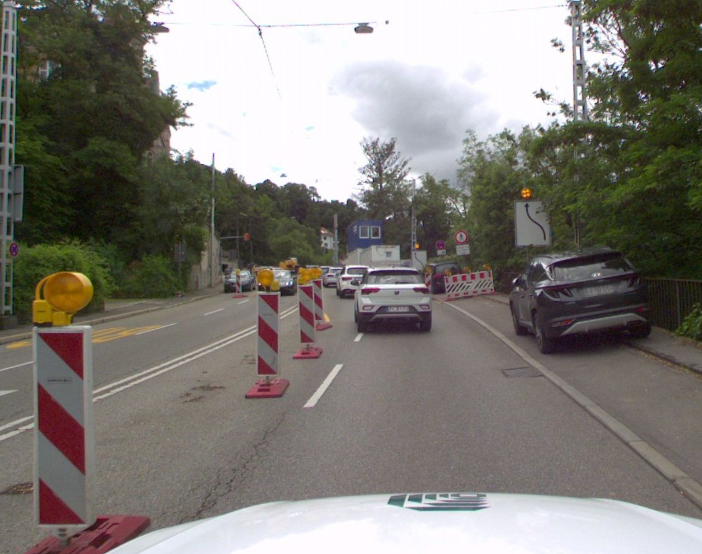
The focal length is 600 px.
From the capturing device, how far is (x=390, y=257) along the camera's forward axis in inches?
2048

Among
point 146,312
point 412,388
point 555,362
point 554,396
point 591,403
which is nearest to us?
point 591,403

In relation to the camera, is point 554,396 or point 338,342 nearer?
point 554,396

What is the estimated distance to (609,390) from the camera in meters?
6.76

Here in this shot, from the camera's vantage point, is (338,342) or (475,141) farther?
(475,141)

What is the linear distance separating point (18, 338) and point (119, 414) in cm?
1152

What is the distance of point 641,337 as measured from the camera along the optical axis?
9.51 meters

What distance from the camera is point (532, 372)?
838cm

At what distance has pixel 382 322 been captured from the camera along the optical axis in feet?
44.5

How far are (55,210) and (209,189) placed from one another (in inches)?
339

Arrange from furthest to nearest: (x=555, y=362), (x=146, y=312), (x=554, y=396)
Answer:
(x=146, y=312)
(x=555, y=362)
(x=554, y=396)

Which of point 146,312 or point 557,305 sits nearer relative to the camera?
point 557,305

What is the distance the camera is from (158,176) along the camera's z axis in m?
35.2

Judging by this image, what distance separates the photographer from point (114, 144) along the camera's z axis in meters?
35.9

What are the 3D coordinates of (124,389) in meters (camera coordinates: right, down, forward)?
(-2.83, 1.43, 8.27)

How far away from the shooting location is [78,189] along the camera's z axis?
3961 cm

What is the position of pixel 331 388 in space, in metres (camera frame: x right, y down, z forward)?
(-0.20, 1.42, 7.91)

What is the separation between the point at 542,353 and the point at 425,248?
47.4 meters

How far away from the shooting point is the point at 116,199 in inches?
1484

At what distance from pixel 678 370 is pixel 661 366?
0.35m

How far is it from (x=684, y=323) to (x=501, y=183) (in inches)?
764

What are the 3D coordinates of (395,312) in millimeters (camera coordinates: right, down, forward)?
(1074, 784, 13432)

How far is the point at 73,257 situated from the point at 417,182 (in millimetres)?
36364
